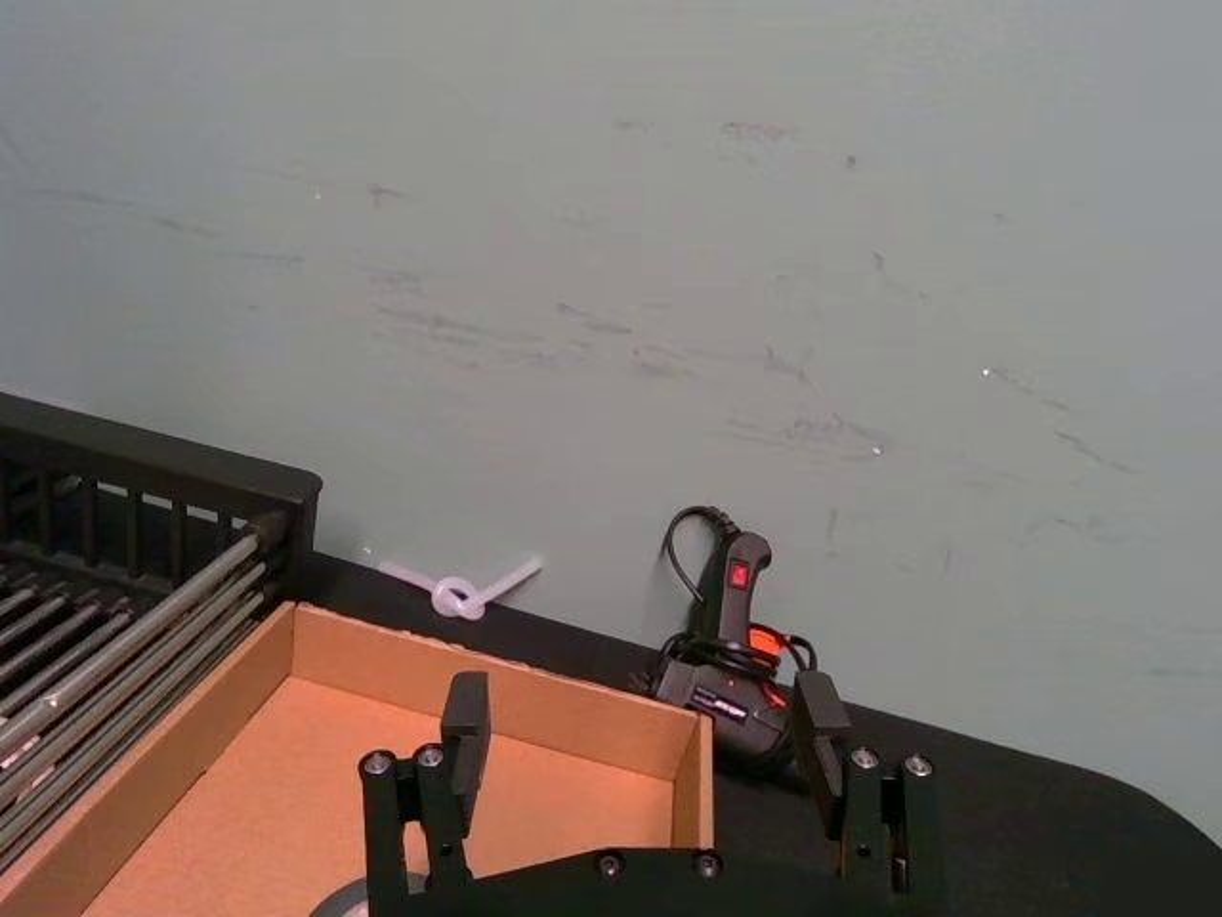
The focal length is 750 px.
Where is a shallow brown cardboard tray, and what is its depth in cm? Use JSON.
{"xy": [226, 812], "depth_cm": 27.8}
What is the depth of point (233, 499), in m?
0.336
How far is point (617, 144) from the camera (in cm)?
35.2
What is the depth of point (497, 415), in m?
0.405
